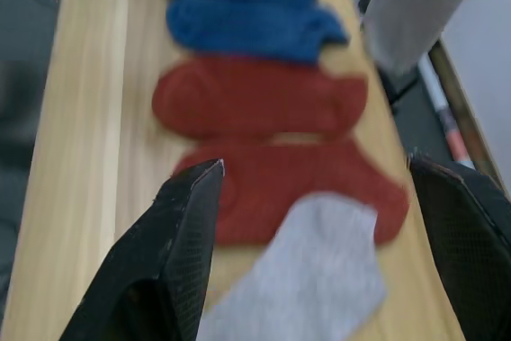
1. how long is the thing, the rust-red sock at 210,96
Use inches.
roughly 7.2 inches
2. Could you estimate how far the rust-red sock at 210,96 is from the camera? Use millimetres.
roughly 274 millimetres
